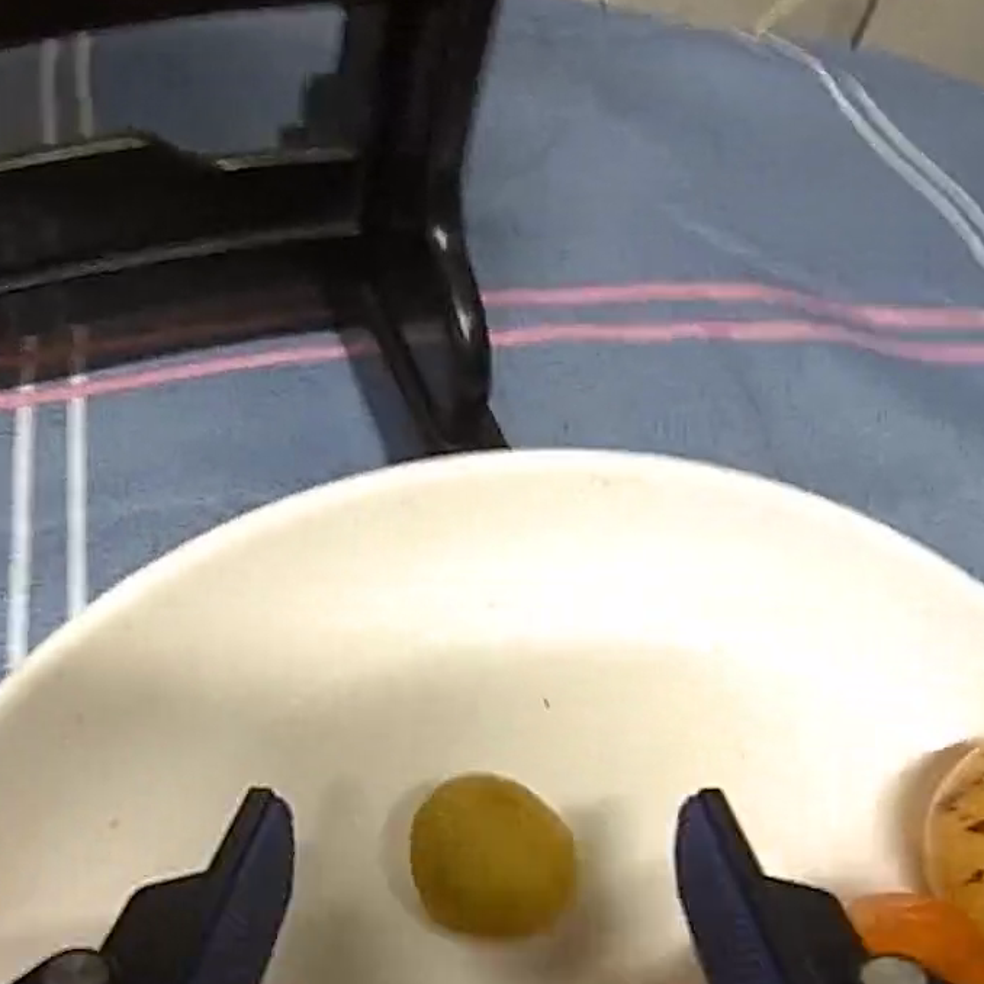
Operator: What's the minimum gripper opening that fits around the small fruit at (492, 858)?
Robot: Around 2.7 centimeters
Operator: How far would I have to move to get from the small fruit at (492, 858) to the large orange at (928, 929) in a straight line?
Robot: Around 7.2 centimeters
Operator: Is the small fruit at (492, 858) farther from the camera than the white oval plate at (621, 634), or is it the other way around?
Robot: The white oval plate
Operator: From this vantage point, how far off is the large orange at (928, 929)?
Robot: Around 12.1 centimeters
